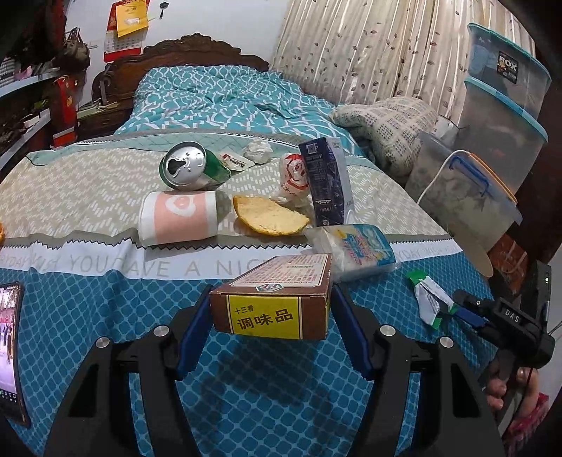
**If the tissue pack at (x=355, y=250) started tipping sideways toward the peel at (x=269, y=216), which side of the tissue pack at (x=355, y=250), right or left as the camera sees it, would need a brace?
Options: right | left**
left

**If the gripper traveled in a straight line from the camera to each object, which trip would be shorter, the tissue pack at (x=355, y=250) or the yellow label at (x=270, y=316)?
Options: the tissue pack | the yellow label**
the yellow label

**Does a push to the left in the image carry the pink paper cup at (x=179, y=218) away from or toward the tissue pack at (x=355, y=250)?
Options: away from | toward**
away from

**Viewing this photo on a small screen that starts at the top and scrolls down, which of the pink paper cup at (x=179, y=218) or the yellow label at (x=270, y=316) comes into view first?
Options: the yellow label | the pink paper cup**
the pink paper cup

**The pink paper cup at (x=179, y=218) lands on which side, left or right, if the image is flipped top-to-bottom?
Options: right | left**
left

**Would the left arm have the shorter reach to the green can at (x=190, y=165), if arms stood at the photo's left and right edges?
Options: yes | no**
yes

